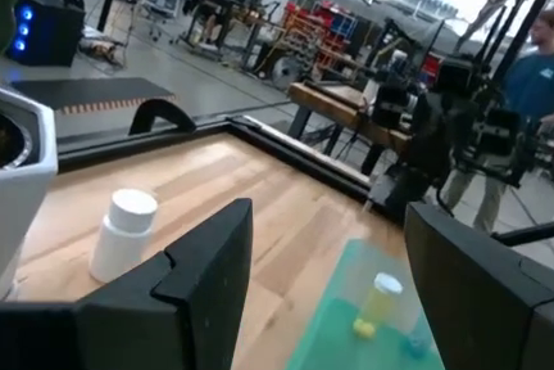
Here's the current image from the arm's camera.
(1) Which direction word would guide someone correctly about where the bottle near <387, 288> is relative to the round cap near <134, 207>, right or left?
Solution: right
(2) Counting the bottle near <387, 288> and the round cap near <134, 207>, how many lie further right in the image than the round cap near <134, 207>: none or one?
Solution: one
